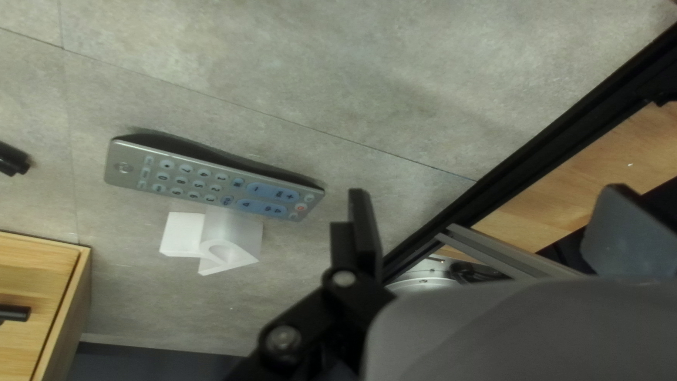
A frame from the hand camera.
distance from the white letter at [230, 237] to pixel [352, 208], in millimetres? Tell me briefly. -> The vector from the white letter at [230, 237] to pixel [352, 208] has a length of 214 mm.
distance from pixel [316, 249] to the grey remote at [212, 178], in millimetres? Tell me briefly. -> The vector from pixel [316, 249] to the grey remote at [212, 178] has a length of 170 mm.
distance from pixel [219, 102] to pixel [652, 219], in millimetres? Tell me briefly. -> The vector from pixel [219, 102] to pixel [652, 219] has a length of 229 mm.
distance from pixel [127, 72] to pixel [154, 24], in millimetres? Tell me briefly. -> The vector from pixel [127, 72] to pixel [154, 24] has a length of 41 mm.
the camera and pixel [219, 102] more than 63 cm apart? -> No
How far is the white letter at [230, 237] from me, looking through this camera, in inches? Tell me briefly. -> The distance from the camera to the white letter at [230, 237] is 12.8 in.
